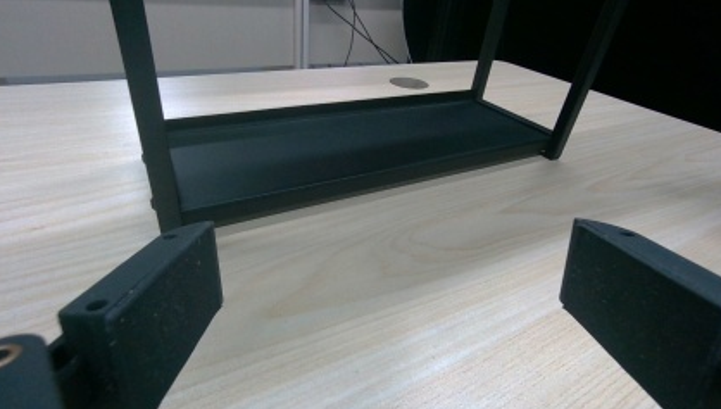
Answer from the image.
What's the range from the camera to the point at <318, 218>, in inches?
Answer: About 10 in.
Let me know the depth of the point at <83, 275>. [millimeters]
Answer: About 195 mm.
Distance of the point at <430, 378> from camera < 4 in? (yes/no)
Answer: No
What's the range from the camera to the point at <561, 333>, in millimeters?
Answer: That's 185 mm.
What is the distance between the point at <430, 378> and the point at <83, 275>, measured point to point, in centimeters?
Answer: Somewhere around 18 cm.
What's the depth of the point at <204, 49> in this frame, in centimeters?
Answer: That's 127 cm.
